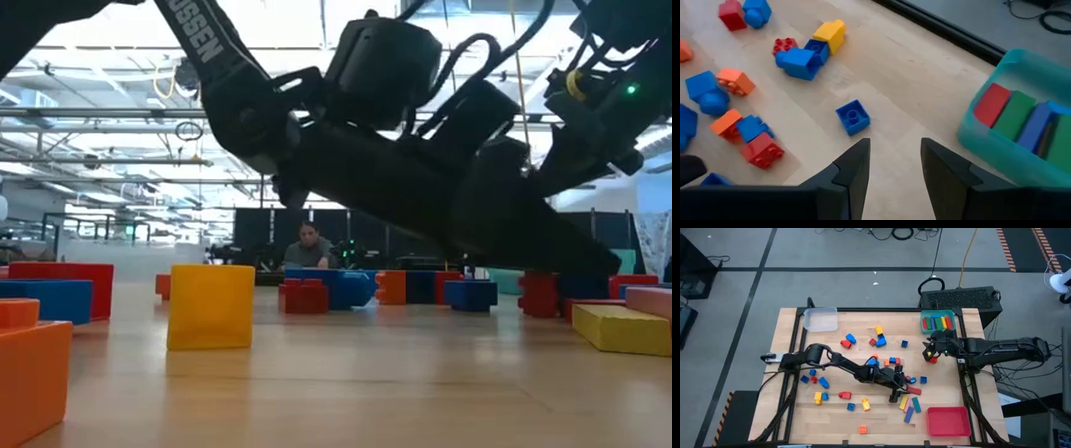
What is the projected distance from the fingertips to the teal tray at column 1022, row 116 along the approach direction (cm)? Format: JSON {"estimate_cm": 11.4}
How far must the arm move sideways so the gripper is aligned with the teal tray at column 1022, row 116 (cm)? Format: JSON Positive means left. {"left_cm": -15.7}
